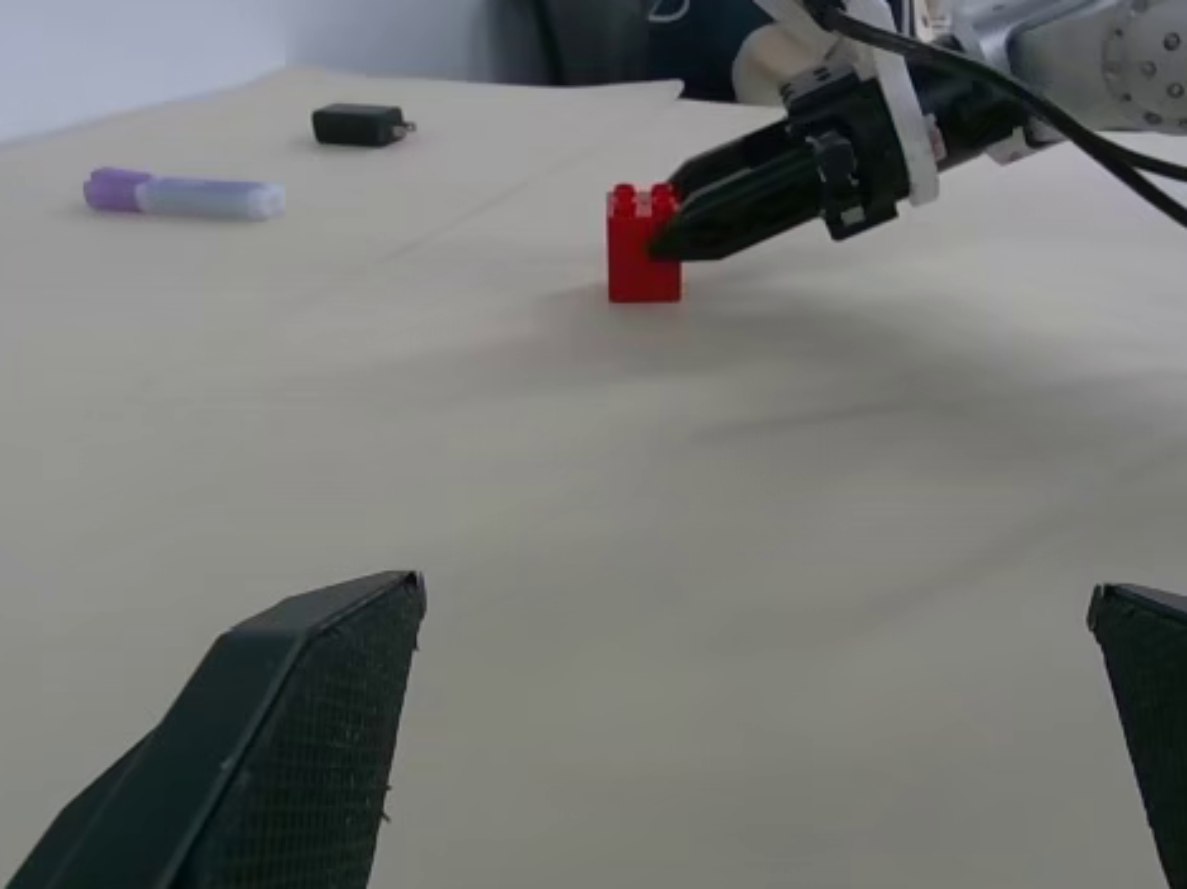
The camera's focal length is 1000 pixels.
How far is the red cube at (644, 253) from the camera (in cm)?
41.4
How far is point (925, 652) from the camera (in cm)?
24.5
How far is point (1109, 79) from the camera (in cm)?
35.8
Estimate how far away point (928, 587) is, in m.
0.269
